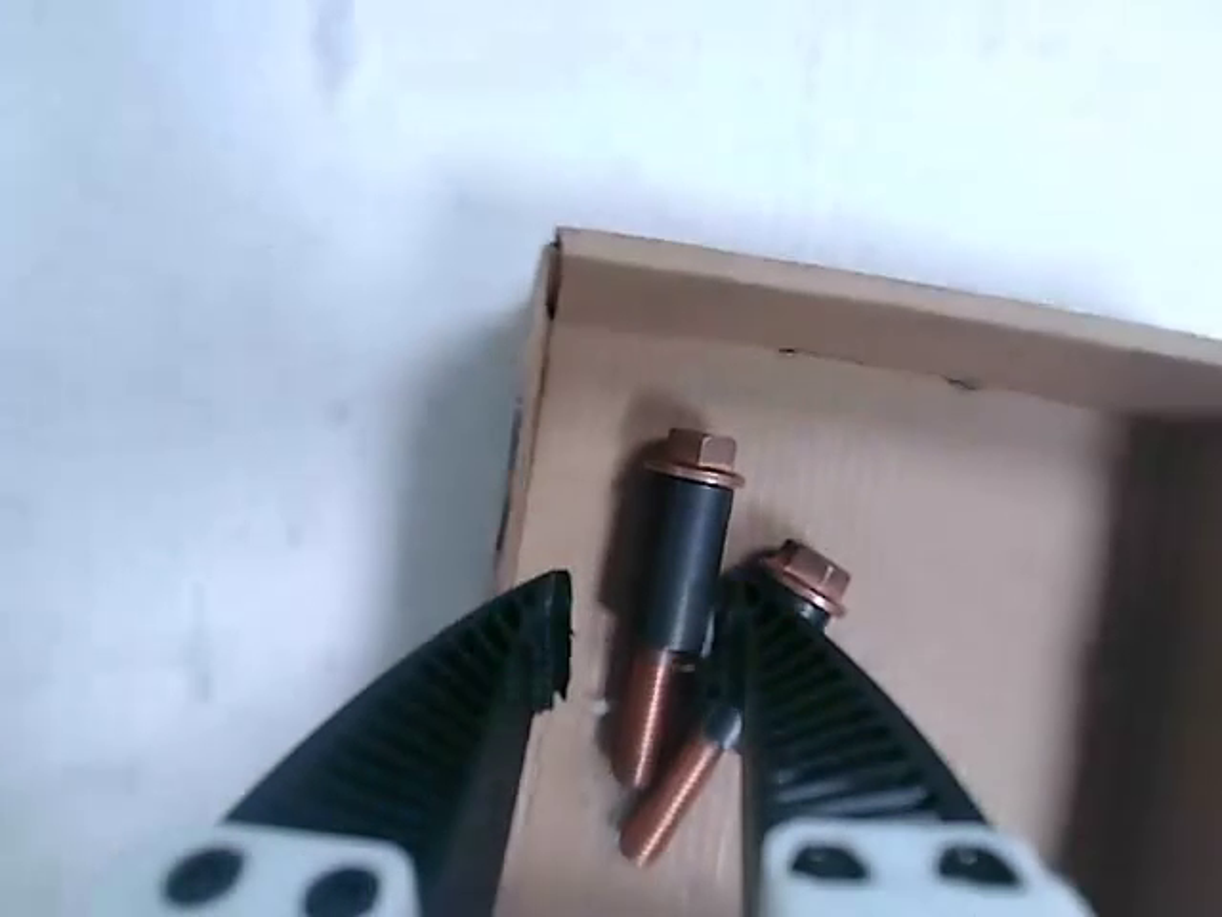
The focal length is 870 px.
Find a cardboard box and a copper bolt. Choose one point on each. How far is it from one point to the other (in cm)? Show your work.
Cardboard box: at (1007, 463), depth ≈ 18.8 cm
Copper bolt: at (795, 564), depth ≈ 18.0 cm
Difference across the image ≈ 5.2 cm
Depth difference = 18.8 − 18.0 = 0.8 cm
Straight-line distance = √(difference across the image² + depth difference²) = √(5.2² + 0.8²) = 5.3 cm
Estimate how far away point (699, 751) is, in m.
0.176
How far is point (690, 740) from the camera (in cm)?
17.7
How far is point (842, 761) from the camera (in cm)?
9.1
